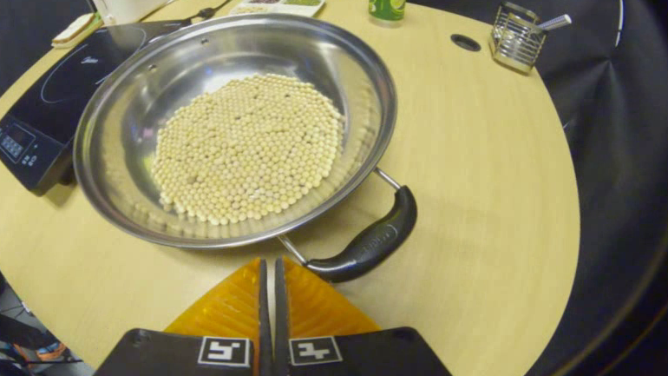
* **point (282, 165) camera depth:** 0.23 meters
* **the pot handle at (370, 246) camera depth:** 0.16 meters
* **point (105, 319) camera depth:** 0.16 meters
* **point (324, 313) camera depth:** 0.10 meters
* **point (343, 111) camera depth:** 0.25 meters
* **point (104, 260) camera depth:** 0.19 meters
